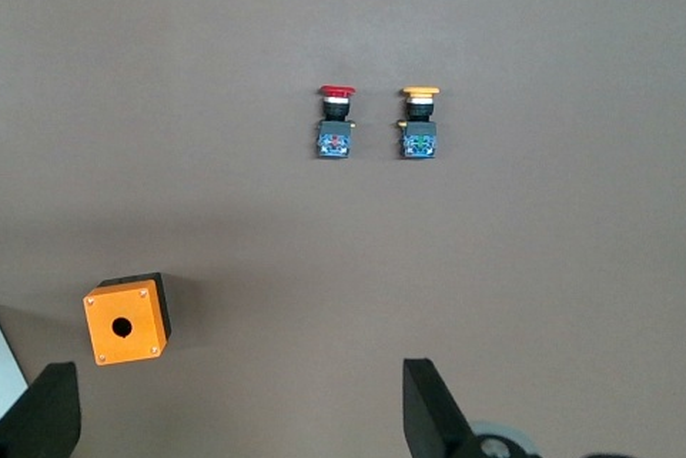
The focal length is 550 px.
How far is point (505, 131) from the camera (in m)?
0.623
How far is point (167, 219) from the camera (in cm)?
64.1
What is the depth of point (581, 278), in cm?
63.8
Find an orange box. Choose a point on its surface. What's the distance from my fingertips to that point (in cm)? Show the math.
Where the fingertips would meet: at (240, 370), depth ~ 16.4 cm
Orange box: at (126, 313), depth ~ 58.8 cm
Ahead = object depth - fingertip depth = 58.8 - 16.4 = 42.4 cm
Right of the fingertips ~ -15.0 cm
Down from the fingertips ~ 9.4 cm
Straight-line distance = sqrt(ahead**2 + right**2 + down**2) = sqrt(42.4**2 + (-15.0)**2 + 9.4**2) = 45.9 cm
